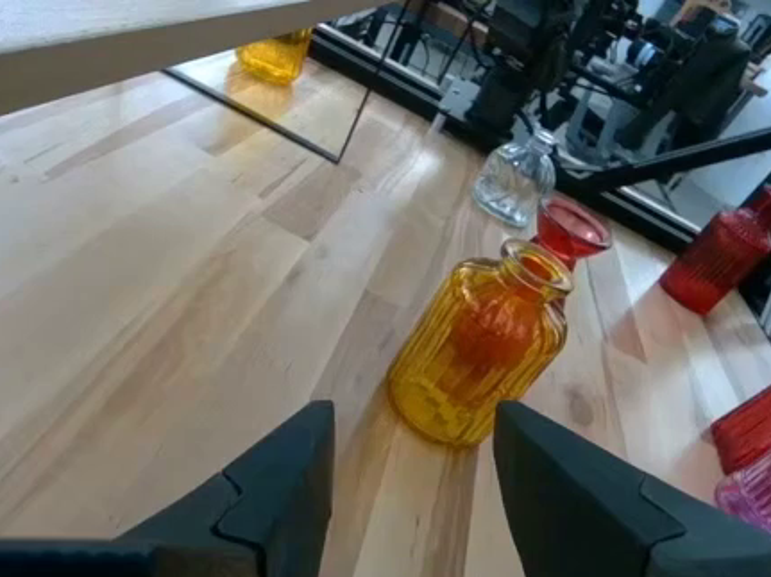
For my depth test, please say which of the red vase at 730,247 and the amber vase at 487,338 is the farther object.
the red vase
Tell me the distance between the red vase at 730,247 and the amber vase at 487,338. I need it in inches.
around 16.3 in
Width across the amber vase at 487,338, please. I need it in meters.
around 0.059 m
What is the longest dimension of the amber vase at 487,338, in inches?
around 4.0 in
